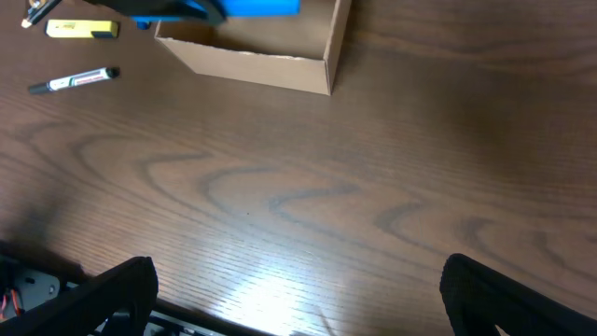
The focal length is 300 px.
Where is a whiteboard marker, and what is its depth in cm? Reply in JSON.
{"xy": [104, 74], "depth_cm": 42.5}
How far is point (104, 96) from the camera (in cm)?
43.9
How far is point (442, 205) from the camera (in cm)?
35.7
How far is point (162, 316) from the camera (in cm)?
37.2
